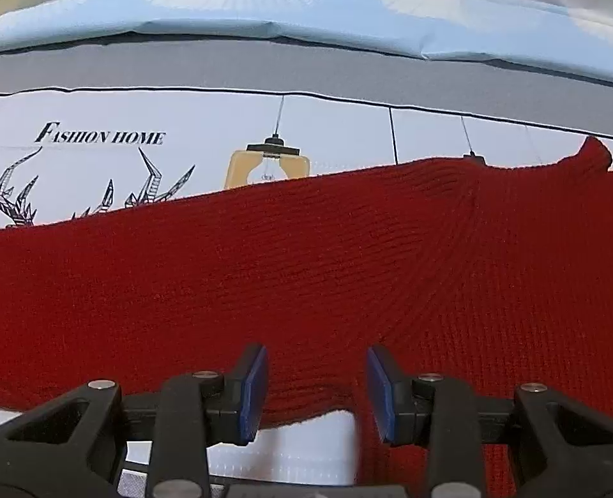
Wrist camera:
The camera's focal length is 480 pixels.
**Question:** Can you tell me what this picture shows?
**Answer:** A red knitted sweater lies spread out on a white surface printed with drawings and lettering, with dark gripper fingers in the foreground.

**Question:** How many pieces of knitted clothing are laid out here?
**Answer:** There is one.

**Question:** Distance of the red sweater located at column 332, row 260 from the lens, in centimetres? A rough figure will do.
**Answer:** 30 centimeters

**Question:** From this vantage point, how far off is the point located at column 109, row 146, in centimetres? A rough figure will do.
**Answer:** 37 centimeters

